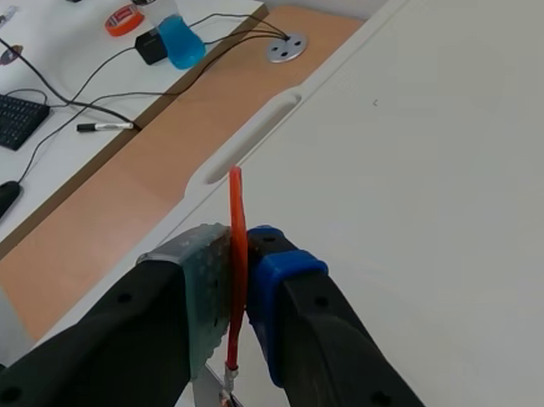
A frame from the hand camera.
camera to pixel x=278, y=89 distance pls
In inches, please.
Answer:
30.8 in
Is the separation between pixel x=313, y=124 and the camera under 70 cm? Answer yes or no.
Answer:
yes
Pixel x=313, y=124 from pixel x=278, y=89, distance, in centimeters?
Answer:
42.4 cm
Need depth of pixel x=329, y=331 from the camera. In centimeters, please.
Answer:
7.9 cm
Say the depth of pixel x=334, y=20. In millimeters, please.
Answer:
836 mm
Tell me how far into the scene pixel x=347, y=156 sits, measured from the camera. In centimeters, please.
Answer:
34.7 cm
